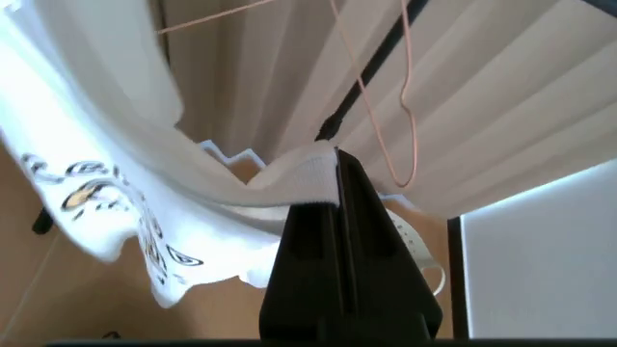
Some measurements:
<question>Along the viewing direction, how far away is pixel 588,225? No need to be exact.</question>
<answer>I'd say 40 inches.</answer>
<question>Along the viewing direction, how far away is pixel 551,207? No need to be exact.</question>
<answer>I'd say 45 inches.</answer>
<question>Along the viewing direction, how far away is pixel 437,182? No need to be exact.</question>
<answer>I'd say 53 inches.</answer>
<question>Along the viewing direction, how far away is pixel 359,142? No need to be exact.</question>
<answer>I'd say 46 inches.</answer>
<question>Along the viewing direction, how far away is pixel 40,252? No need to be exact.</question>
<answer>I'd say 42 inches.</answer>
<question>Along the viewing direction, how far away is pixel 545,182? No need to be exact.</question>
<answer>I'd say 47 inches.</answer>
